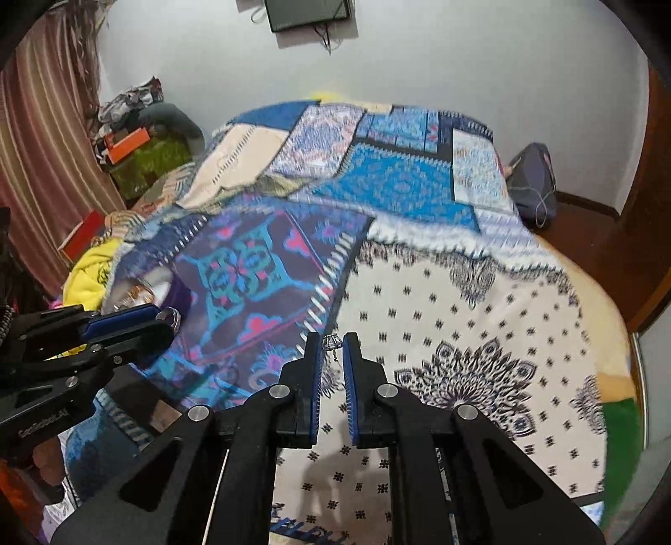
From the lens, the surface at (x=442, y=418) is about seven centimetres away.
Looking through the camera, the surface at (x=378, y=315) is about twenty centimetres away.
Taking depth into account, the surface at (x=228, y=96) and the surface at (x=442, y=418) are one hundred seventy-three centimetres apart.
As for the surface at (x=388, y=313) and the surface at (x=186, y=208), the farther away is the surface at (x=186, y=208).
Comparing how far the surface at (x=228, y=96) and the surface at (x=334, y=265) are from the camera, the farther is the surface at (x=228, y=96).
